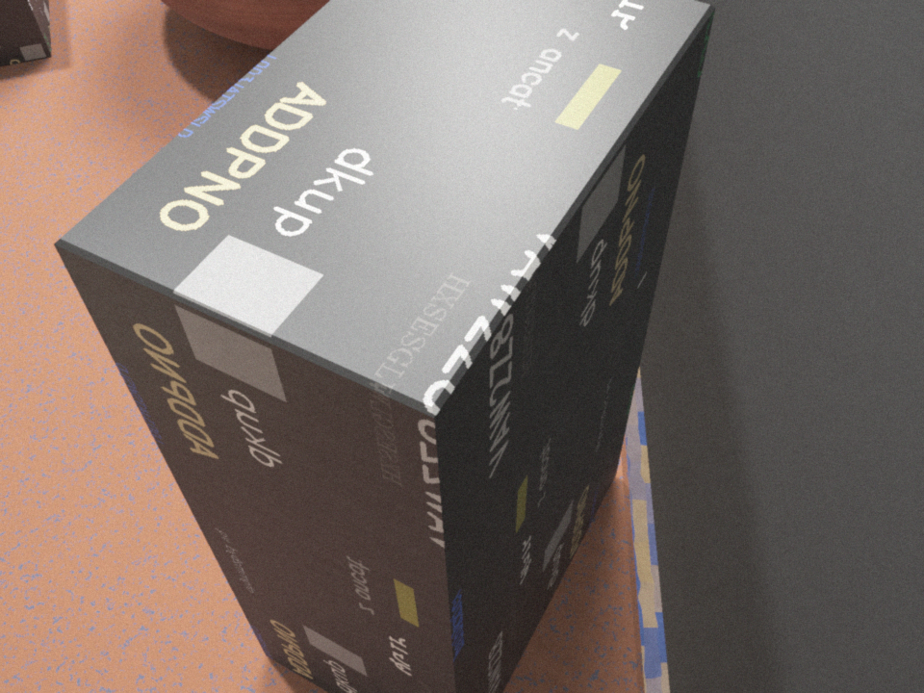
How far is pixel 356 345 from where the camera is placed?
0.116 metres

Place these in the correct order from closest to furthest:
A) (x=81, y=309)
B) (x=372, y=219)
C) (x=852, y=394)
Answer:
(x=372, y=219) < (x=81, y=309) < (x=852, y=394)

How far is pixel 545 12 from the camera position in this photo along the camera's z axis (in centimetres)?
16.1

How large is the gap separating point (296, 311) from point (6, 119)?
34.5cm

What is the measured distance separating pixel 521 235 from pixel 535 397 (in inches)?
1.35

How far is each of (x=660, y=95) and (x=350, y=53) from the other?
51 millimetres

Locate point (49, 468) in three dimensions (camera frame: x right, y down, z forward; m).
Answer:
(-0.130, 0.038, 0.293)

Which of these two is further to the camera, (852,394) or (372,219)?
(852,394)

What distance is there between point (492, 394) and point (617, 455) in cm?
15.1

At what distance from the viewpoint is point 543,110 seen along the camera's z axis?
0.474 ft

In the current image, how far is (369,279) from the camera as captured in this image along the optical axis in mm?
123

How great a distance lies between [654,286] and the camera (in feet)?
0.708

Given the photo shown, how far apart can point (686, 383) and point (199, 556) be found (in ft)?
2.486

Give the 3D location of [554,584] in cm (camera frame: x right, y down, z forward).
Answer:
(2.6, 6.6, 25.7)

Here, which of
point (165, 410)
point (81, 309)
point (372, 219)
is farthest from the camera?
point (81, 309)

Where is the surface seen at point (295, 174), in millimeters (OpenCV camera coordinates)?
(-24, -25, 136)

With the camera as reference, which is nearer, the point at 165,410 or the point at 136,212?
the point at 136,212

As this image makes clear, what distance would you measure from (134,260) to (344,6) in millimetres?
65

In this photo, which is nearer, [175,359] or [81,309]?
[175,359]

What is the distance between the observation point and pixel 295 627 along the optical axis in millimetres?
215

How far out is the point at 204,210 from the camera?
132 millimetres

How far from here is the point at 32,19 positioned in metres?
0.414

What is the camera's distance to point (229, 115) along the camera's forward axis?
0.145 metres
